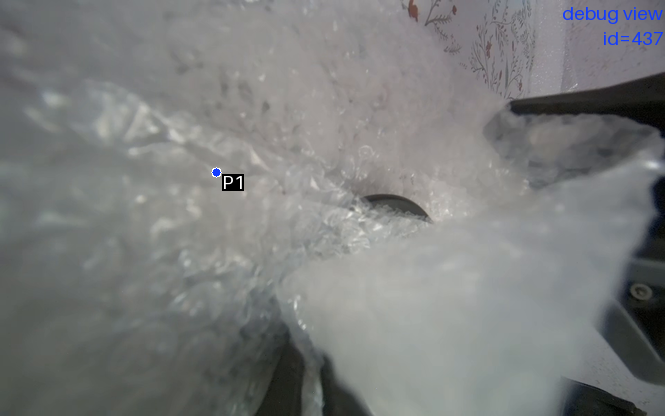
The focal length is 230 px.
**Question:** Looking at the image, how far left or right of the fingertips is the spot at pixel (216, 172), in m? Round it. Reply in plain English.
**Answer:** Estimate: 0.03 m to the left.

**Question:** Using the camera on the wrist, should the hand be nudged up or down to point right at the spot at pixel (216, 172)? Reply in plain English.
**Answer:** Shift up, then it points at the spot at pixel (216, 172).

